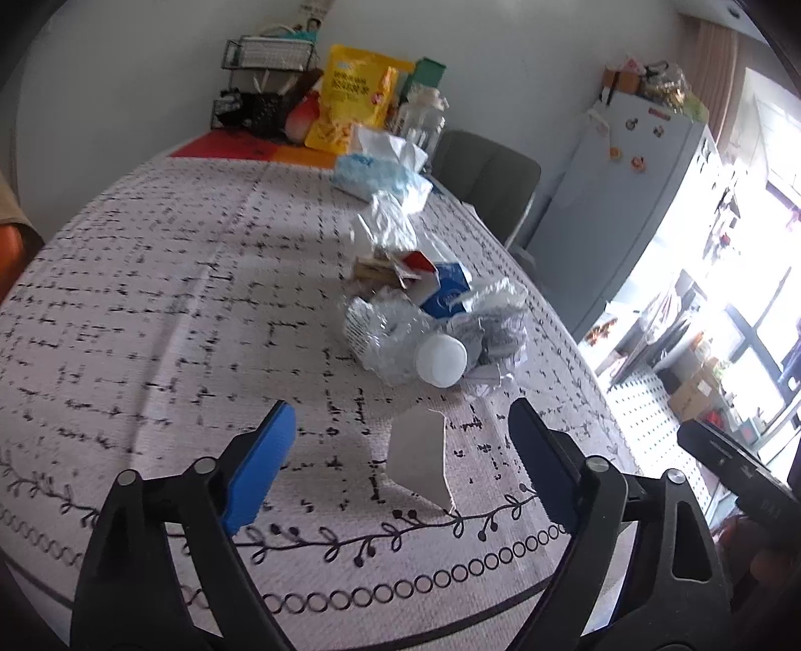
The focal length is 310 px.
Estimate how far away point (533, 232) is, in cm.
134.2
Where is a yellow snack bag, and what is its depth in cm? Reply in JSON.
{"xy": [360, 80], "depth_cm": 57.0}
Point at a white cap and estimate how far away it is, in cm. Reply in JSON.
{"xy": [440, 360], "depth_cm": 18.7}
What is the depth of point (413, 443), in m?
0.165
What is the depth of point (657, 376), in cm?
203.6
